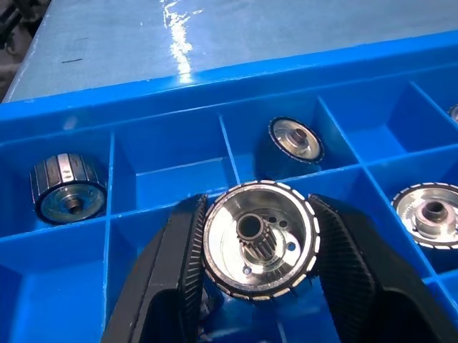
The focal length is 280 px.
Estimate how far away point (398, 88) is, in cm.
17.0
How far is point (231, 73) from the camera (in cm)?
14.2
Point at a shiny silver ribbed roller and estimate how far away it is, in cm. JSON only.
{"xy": [261, 239], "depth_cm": 8.2}
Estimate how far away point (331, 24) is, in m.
0.298
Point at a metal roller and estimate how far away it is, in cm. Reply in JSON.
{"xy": [291, 150], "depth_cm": 14.6}
